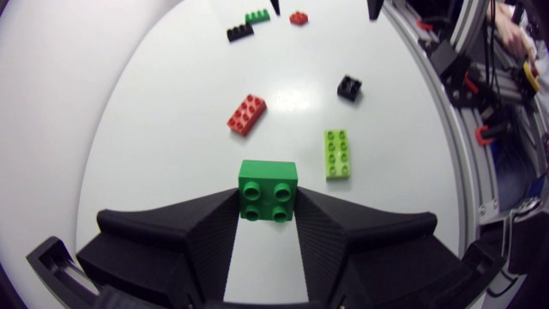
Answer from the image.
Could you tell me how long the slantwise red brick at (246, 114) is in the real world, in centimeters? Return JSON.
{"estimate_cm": 6.6}
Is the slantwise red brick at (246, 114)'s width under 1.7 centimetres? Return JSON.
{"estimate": false}
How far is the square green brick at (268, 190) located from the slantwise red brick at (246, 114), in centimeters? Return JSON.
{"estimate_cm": 20.4}
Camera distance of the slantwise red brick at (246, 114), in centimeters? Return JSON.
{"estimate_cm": 29.3}
